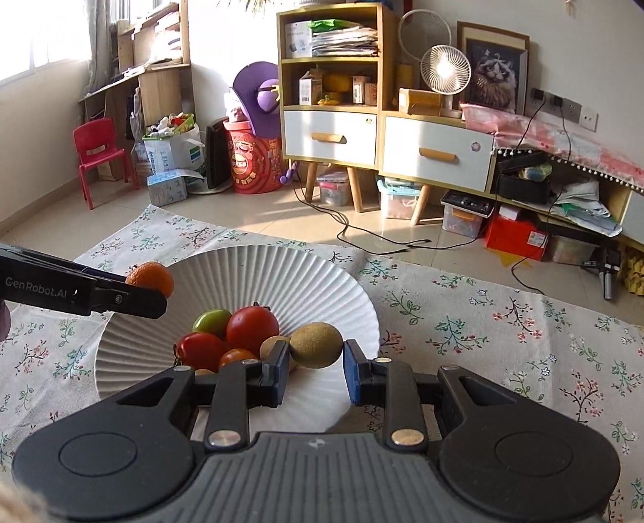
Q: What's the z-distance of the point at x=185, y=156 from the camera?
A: It's 142.5 cm away.
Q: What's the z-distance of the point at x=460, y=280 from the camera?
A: It's 30.0 cm away.
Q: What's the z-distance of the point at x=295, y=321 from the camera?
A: It's 24.3 cm away.
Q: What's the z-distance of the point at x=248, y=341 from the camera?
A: It's 20.6 cm away.
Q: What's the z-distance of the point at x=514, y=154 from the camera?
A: It's 78.7 cm away.
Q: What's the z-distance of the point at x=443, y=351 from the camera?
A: It's 23.0 cm away.
